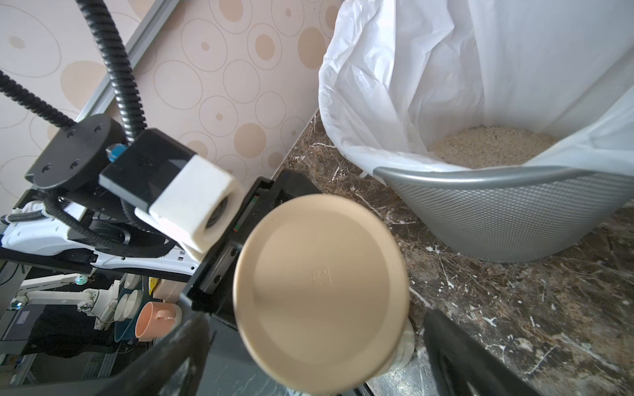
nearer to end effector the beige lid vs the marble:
The beige lid
